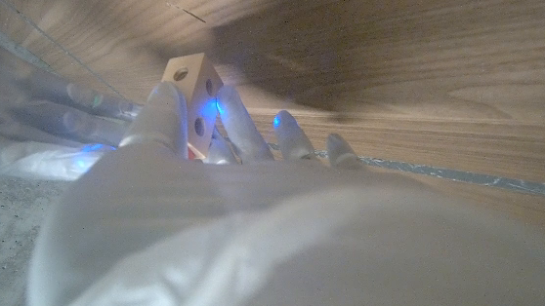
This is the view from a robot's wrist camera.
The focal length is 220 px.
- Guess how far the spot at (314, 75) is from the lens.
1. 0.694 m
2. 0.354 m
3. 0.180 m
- 3
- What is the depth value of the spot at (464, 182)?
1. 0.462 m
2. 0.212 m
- 2
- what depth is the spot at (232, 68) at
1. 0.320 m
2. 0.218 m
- 2
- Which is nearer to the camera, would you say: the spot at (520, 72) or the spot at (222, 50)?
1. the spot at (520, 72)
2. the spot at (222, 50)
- 1
